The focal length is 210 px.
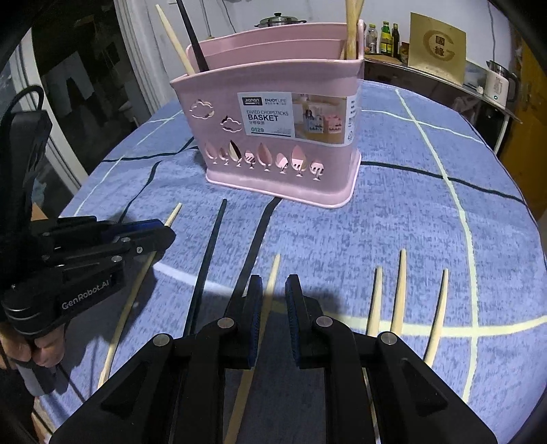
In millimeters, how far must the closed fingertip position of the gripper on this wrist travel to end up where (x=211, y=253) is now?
53

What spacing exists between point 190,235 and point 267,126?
0.337 feet

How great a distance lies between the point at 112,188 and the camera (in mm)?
240

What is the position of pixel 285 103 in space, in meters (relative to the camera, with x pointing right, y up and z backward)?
(0.008, 0.076, -0.111)

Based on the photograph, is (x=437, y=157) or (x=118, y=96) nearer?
(x=437, y=157)

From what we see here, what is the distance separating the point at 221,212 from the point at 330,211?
8.8 cm

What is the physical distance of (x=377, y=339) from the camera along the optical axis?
6.4 centimetres

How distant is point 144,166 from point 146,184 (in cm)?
6.1

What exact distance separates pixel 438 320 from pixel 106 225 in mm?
248

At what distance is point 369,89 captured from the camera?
323 mm

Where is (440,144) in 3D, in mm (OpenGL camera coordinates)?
(227, 114, -198)

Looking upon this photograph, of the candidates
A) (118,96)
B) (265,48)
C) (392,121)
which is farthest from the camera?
(118,96)

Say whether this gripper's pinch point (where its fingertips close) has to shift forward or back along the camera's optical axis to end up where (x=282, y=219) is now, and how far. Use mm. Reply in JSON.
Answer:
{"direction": "forward", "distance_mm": 28}

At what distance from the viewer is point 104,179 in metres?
0.271

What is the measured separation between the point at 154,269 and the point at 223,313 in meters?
0.073

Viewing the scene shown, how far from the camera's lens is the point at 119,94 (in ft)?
6.159

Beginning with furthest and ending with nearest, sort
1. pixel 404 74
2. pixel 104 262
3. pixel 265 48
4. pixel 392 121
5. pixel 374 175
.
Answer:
pixel 404 74
pixel 392 121
pixel 374 175
pixel 265 48
pixel 104 262

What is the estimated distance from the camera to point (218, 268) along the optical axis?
0.140 m

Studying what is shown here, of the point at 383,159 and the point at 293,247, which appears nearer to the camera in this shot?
the point at 293,247

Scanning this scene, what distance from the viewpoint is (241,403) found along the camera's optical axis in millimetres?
86

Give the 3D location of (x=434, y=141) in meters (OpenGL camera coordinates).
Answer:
(0.223, 0.121, -0.205)

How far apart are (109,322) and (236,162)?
178 mm

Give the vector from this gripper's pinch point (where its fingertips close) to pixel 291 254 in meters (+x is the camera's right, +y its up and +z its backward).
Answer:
(0.012, 0.019, -0.010)

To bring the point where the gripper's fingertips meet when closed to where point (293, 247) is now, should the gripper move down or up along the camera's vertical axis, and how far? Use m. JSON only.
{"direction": "up", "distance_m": 0.024}

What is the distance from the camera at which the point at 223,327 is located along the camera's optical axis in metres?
0.073

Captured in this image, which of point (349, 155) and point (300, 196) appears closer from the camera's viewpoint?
point (349, 155)

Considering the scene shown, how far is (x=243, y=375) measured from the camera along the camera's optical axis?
96 mm
